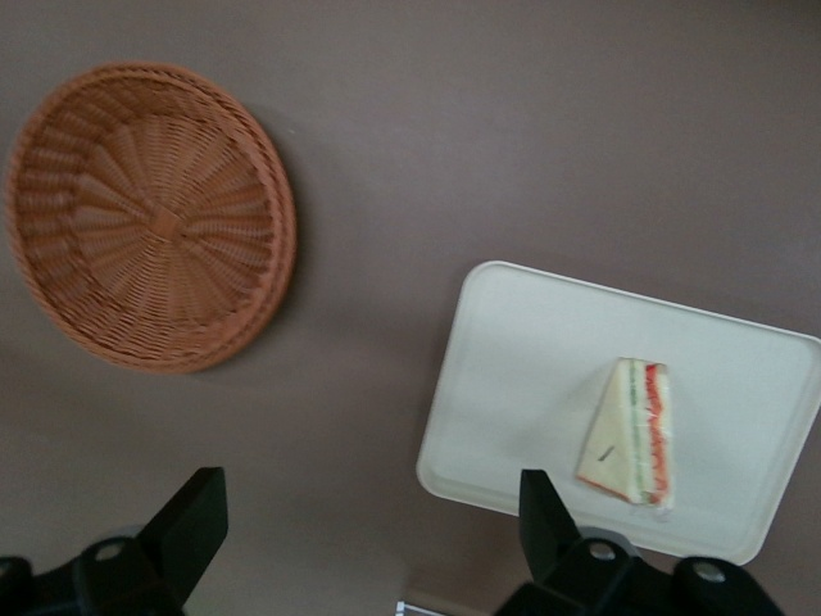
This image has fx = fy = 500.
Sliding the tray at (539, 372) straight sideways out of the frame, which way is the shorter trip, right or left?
right
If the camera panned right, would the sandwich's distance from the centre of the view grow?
no
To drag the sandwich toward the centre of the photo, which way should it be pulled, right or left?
left
